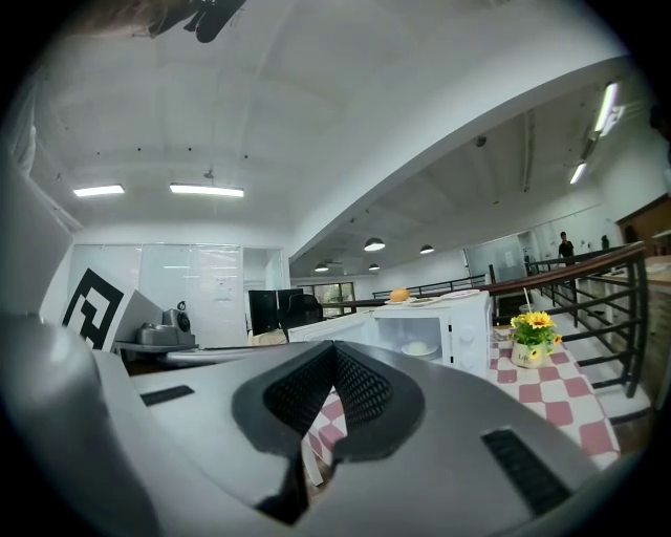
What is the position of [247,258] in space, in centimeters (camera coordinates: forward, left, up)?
(348.1, 214.6, 18.9)

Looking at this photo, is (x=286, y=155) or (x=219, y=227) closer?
(x=286, y=155)

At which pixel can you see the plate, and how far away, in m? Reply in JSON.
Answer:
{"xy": [418, 349], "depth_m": 0.543}

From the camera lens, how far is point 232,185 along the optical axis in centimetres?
277.8

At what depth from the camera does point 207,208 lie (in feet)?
9.074

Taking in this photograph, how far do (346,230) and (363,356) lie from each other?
4711mm

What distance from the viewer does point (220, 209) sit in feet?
9.620

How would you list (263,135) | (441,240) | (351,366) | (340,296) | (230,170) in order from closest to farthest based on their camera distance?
(351,366) → (263,135) → (230,170) → (441,240) → (340,296)

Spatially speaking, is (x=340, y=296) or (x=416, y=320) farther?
(x=340, y=296)

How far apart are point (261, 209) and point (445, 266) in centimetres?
584.2

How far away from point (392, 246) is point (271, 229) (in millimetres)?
4267

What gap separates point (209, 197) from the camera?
8.754ft

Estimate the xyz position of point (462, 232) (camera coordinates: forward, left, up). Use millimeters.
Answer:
(4055, -3833, 1047)

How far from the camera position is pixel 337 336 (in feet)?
1.679

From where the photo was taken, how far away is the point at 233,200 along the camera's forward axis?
3.046 meters

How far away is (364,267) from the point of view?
625.6cm

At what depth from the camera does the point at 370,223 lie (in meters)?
4.492

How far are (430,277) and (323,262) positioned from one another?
3.962 m
